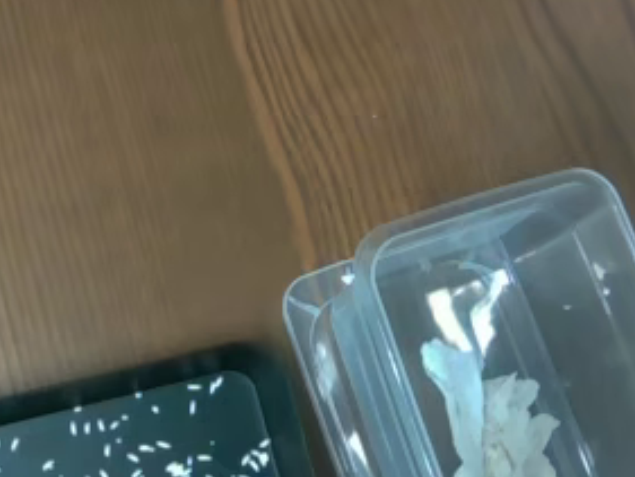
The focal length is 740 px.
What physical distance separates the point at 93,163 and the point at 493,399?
254 mm

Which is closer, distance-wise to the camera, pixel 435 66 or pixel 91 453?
pixel 91 453

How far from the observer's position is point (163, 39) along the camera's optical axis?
44.3 cm

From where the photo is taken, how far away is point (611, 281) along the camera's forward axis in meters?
0.376

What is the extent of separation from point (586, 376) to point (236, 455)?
0.194 meters

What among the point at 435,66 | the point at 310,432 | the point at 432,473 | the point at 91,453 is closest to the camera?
the point at 432,473

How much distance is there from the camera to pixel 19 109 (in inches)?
16.02

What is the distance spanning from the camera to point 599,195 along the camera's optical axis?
37.0cm

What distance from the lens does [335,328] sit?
40.7 centimetres

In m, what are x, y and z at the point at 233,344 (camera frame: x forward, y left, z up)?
(0.397, 0.046, -0.058)

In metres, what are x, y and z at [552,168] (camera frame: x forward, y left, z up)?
(0.489, -0.148, 0.043)

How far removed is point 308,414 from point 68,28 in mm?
262

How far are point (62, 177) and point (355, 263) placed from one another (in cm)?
18.2

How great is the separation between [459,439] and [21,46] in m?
0.328

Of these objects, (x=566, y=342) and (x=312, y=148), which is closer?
(x=566, y=342)

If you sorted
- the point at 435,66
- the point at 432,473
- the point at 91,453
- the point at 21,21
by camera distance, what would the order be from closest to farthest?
1. the point at 432,473
2. the point at 91,453
3. the point at 21,21
4. the point at 435,66

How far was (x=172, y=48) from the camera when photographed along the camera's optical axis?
0.442 m

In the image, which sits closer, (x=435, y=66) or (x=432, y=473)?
(x=432, y=473)

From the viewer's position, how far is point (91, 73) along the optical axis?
42.4 centimetres

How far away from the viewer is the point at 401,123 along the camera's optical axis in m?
0.469

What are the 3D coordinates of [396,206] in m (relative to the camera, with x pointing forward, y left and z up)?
(0.451, -0.046, 0.018)

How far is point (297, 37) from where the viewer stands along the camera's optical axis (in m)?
0.467

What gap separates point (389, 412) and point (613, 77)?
292 mm
